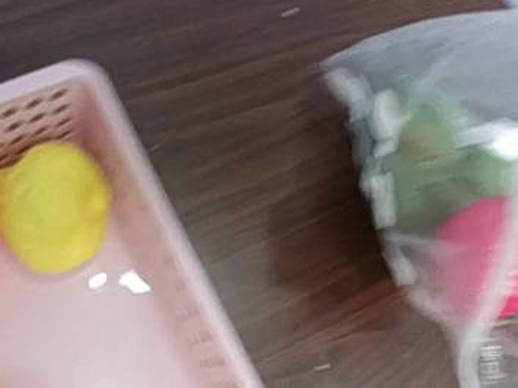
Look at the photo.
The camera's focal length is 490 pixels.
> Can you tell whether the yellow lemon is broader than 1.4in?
yes
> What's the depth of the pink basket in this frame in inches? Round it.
11
